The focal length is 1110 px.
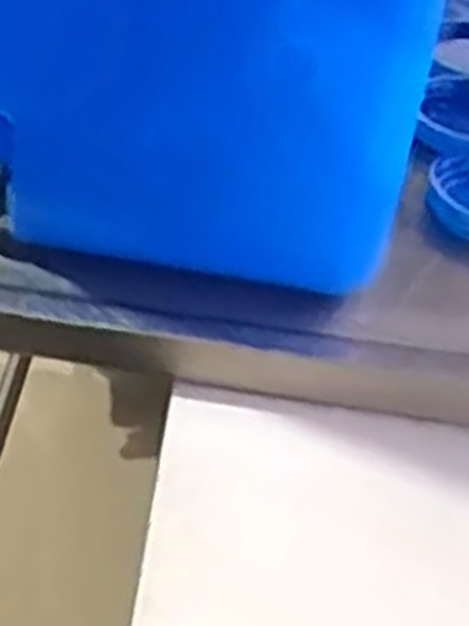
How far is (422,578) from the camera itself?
0.716 m

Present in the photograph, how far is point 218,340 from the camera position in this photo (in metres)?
0.798

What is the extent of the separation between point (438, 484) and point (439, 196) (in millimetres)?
279

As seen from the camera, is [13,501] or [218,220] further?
[13,501]

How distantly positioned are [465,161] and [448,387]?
29.1 cm

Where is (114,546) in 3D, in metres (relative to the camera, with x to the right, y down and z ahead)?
(-0.192, 0.370, 1.777)

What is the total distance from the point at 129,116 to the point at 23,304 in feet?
0.520

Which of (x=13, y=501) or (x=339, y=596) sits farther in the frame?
(x=13, y=501)

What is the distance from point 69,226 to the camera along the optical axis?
81.8cm

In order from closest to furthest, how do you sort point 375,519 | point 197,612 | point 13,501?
point 197,612, point 375,519, point 13,501

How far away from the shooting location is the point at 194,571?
687mm

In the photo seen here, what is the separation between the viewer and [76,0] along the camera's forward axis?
2.356ft

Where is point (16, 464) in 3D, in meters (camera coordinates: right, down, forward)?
(-0.373, 0.258, 1.885)

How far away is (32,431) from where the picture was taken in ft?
6.379

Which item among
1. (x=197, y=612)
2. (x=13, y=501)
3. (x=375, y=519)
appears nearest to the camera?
(x=197, y=612)

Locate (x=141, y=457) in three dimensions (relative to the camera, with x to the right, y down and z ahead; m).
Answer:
(-0.160, 0.245, 1.905)

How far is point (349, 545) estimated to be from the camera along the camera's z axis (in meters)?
0.726

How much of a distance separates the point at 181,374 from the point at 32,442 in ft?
3.797

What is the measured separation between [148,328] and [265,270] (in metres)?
0.102

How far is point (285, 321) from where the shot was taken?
82.8 cm

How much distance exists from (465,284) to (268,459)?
248mm

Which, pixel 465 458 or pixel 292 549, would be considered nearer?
pixel 292 549

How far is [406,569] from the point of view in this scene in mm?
719
